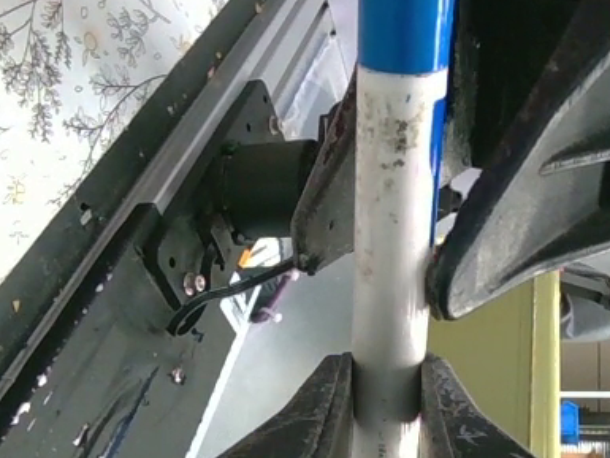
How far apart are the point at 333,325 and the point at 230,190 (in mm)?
250

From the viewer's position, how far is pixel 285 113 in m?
0.58

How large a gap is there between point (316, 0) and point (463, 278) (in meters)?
0.59

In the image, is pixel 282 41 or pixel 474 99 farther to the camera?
pixel 282 41

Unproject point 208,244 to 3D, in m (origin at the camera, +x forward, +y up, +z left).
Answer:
(0.430, -0.011, 0.057)

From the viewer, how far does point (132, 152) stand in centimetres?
40.7

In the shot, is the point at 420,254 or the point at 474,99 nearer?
the point at 420,254

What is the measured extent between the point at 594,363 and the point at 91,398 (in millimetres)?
4836

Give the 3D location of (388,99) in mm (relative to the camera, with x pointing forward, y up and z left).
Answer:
(109, 20, -14)

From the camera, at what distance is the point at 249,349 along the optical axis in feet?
1.60

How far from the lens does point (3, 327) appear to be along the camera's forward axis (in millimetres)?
316

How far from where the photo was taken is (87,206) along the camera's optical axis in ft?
1.23

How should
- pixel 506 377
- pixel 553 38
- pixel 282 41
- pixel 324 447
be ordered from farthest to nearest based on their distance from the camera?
pixel 506 377
pixel 282 41
pixel 553 38
pixel 324 447

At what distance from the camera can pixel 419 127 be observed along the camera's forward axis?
4.36 inches

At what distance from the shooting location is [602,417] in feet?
13.28

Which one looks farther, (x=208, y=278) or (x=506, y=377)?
(x=506, y=377)

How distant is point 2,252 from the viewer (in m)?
0.30

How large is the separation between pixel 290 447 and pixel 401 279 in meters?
0.04

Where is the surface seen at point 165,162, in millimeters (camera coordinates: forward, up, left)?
(423, 38, 81)

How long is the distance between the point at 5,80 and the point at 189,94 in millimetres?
163

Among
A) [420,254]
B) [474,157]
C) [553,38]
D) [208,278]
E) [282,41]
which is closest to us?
[420,254]

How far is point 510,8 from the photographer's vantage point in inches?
6.95
